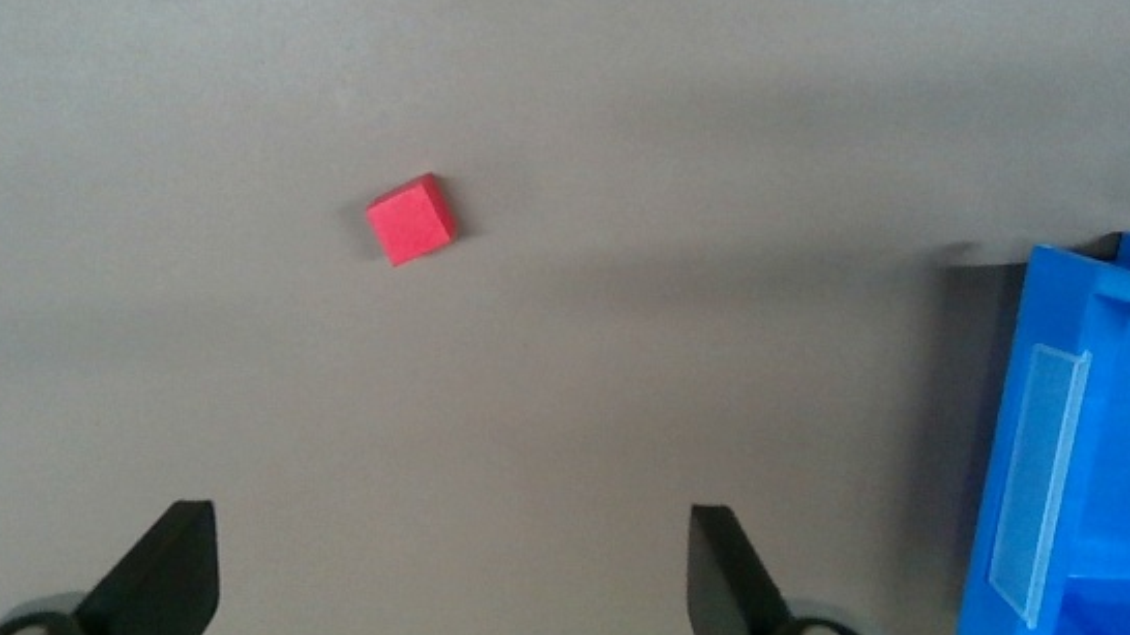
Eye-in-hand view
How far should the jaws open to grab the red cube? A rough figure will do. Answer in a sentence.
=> I'd estimate 4 centimetres.
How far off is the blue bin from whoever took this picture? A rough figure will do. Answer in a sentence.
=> The blue bin sits about 39 centimetres away.
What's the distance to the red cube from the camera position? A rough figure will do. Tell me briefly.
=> Approximately 42 centimetres.
